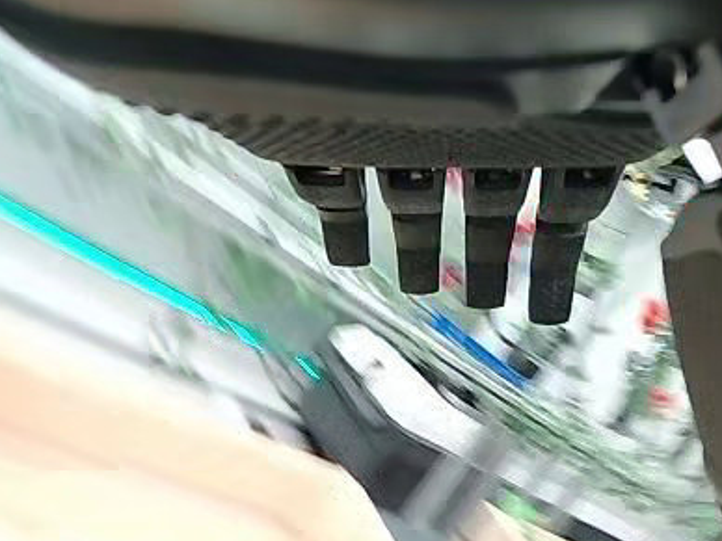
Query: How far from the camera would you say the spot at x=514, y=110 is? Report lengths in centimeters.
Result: 6.2 cm
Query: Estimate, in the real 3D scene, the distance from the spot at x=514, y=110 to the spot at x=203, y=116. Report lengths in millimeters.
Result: 36 mm
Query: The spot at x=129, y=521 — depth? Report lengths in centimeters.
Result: 45.1 cm
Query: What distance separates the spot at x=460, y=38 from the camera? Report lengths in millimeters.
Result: 56 mm
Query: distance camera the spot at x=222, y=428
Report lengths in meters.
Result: 0.472 m
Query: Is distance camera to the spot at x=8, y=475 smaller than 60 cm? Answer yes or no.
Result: yes
